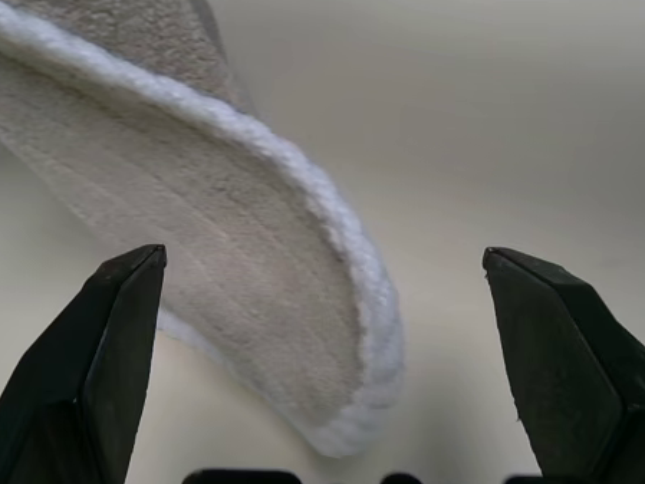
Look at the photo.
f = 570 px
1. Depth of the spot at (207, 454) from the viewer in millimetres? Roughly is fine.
210
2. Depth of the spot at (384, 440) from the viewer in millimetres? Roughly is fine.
208
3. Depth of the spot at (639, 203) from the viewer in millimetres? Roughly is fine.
249
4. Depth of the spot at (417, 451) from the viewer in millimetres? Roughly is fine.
204
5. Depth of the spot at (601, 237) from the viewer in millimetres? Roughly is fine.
242
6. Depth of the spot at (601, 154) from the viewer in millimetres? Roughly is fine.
268
